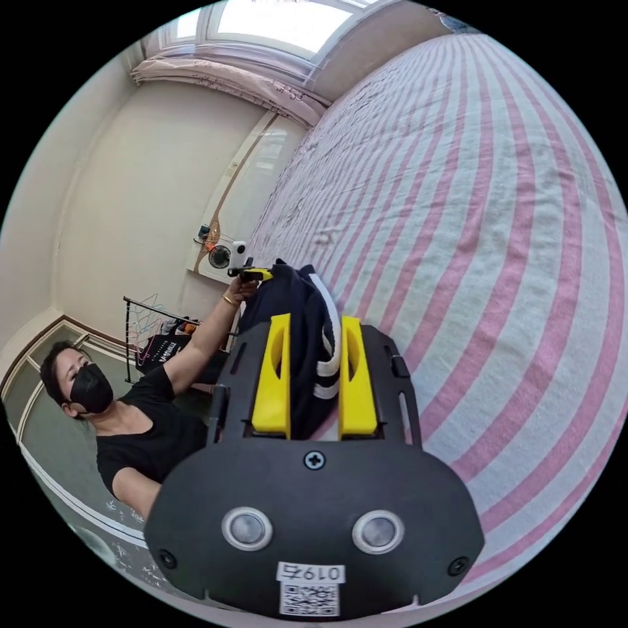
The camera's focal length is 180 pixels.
Which sits in front relative to the camera, the surface at (392,301) or the surface at (362,215)?
=> surface at (392,301)
Compute the depth of the surface at (360,188) in camera coordinates. (Unit: centimetres) Leave out the unit.
=> 26.7
The surface at (313,311) — depth? (Unit: centimetres) Leave out the unit.
=> 21.8
Say whether the surface at (163,219) is located less than 69 centimeters from the camera that shot this.
=> no
Which has the lower depth value, the surface at (327,275) or the surface at (415,343)?
=> surface at (415,343)
